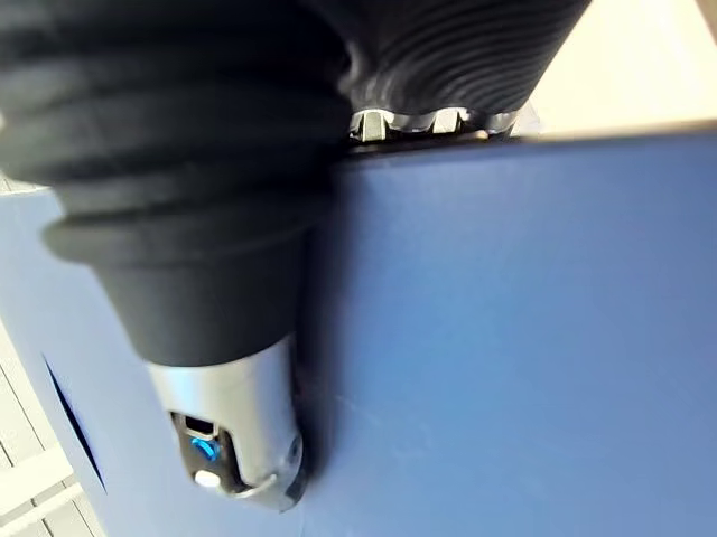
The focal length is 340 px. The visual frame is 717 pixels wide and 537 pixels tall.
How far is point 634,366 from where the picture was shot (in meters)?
0.054

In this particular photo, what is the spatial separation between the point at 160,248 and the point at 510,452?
77 mm

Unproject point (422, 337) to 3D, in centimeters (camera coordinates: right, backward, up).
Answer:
(1.5, -6.9, -1.2)

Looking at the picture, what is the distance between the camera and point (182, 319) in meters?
0.062

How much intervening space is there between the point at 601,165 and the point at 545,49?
0.113 feet

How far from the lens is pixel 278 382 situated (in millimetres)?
77

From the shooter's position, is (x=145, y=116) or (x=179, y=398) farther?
(x=179, y=398)

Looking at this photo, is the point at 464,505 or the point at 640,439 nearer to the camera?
the point at 640,439

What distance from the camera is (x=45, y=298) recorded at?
0.538 ft

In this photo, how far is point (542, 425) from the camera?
64 millimetres

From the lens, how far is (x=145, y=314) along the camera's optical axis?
2.45 inches

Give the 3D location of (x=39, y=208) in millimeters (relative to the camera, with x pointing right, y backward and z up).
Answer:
(-128, -138, 30)

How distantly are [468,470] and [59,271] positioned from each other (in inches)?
6.93

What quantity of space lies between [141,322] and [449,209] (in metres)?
0.060

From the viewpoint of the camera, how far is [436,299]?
66mm

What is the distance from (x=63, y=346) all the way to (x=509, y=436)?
20.3 centimetres

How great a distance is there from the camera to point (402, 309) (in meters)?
0.070

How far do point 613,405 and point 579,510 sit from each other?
2.5cm

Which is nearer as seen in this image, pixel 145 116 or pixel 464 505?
pixel 145 116

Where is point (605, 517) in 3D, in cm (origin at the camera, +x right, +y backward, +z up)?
(5.0, -6.3, -4.6)

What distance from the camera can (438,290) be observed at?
0.065 metres
